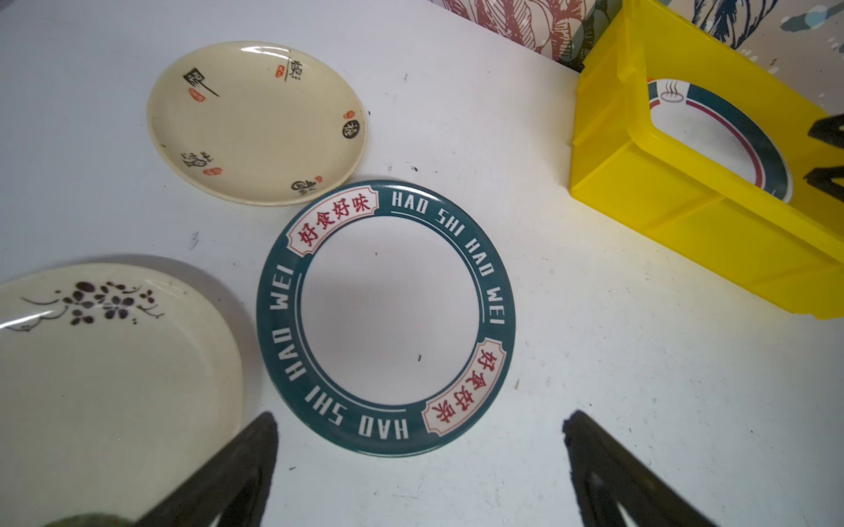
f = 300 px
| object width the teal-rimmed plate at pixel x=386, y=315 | 17.9 centimeters |
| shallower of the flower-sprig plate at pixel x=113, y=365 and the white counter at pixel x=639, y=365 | The flower-sprig plate |
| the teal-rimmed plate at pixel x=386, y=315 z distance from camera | 21.8 centimeters |
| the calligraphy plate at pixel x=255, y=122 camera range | 24.0 centimeters |
